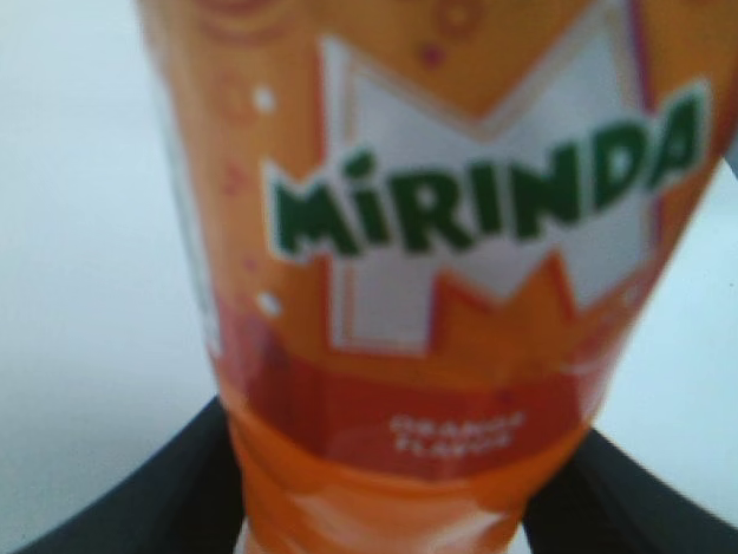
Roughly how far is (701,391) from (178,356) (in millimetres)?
186

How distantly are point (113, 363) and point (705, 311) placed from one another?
226 mm

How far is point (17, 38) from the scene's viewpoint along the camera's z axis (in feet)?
1.210

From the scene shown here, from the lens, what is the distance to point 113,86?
1.097 ft

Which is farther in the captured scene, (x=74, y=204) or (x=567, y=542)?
(x=74, y=204)

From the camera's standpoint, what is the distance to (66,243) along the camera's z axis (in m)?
0.238

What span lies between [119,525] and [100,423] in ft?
0.391

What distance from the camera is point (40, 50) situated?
1.180 ft

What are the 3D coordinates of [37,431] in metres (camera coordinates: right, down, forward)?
(-0.099, 0.046, 0.177)

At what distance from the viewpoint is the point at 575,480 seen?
8.9 cm

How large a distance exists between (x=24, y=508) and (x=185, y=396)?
5.1cm

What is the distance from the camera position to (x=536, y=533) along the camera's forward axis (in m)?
0.107

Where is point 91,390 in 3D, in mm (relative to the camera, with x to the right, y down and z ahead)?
(-89, 36, 190)

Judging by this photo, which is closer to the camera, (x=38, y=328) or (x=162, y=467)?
(x=162, y=467)

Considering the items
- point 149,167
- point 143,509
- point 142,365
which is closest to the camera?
point 143,509

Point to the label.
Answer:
(454, 232)

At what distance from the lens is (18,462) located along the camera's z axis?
170mm

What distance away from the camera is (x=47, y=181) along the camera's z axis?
0.266 m
